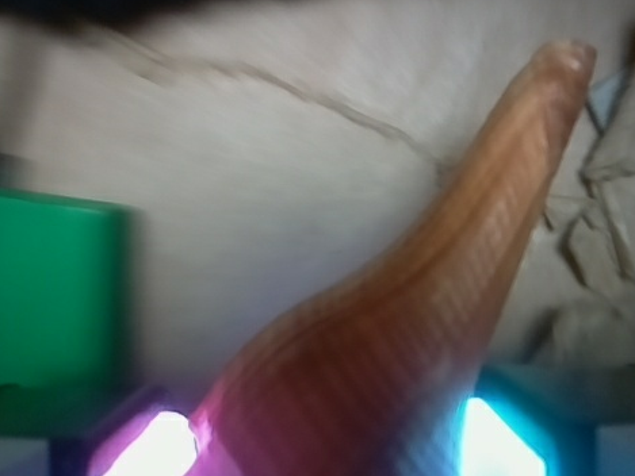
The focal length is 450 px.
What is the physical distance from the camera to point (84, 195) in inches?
3.21

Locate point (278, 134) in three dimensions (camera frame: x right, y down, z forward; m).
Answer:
(-0.007, -0.019, 0.080)

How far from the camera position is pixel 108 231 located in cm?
7.5

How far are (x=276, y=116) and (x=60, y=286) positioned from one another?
0.155 ft

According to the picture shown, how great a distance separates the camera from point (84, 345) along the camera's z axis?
73mm

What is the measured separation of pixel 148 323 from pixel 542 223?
2.96 inches

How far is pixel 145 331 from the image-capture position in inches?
3.28

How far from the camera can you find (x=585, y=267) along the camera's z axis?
0.263 feet

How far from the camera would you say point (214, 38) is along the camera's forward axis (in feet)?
0.26

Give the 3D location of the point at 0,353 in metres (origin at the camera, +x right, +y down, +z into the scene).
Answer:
(-0.056, 0.020, 0.073)

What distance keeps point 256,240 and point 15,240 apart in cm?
4.1

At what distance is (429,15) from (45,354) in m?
0.09

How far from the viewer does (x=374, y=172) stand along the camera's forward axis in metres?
0.08

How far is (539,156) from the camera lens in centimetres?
7.0

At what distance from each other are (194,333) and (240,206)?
2.6cm

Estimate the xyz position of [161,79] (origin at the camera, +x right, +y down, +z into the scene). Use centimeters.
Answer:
(-2.8, -2.9, 8.0)

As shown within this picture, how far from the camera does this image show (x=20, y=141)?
8.0cm

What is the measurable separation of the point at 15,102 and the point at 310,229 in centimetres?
6.1
